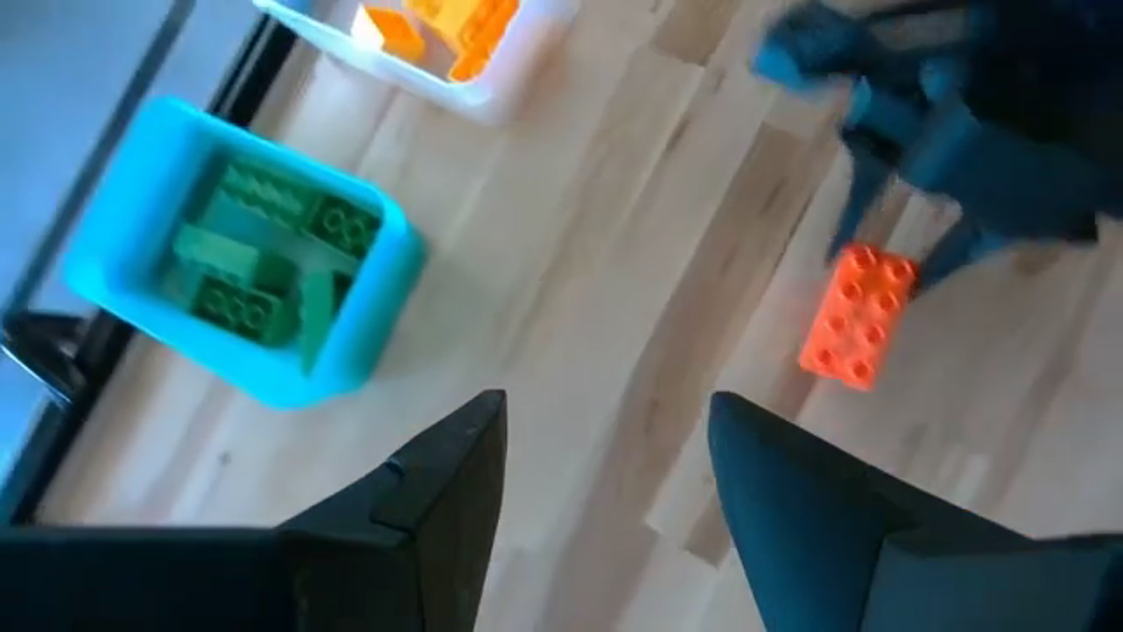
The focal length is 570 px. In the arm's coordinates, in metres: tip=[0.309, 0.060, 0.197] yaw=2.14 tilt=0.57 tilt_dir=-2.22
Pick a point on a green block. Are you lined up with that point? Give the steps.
Green block: pixel (248, 265)
Spot straight below the gripper: (669, 422)
Gap right in the image ≈ -0.248 m
Gap up in the image ≈ 0.095 m
Image right, in the arm's axes = (cos(yaw), sin(yaw)) = (cos(2.14), sin(2.14)) = (-0.539, 0.842)
Image up, in the arm's axes = (-sin(yaw), cos(yaw)) = (-0.842, -0.539)
Move = gap right × image right + gap up × image up = -0.248 × (-0.539, 0.842) + 0.095 × (-0.842, -0.539) = (0.054, -0.260) m
New position = tip + move = (0.309, 0.060) + (0.054, -0.260) = (0.363, -0.200) m
Length of the move = √(0.054² + (-0.260)²) = 0.266 m
Lined up (within 0.02 m)? 0.266 ≥ 0.02, so no
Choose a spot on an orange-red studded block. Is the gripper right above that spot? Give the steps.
Orange-red studded block: pixel (874, 274)
Spot straight below the gripper: (669, 422)
Gap right in the image ≈ 0.102 m
Gap up in the image ≈ 0.070 m
Image right, in the arm's axes = (cos(yaw), sin(yaw)) = (cos(2.14), sin(2.14)) = (-0.539, 0.842)
Image up, in the arm's axes = (-sin(yaw), cos(yaw)) = (-0.842, -0.539)
Move = gap right × image right + gap up × image up = 0.102 × (-0.539, 0.842) + 0.070 × (-0.842, -0.539) = (-0.114, 0.048) m
New position = tip + move = (0.309, 0.060) + (-0.114, 0.048) = (0.195, 0.108) m
Length of the move = √((-0.114)² + 0.048²) = 0.124 m
Lined up (within 0.02 m)? 0.124 ≥ 0.02, so no
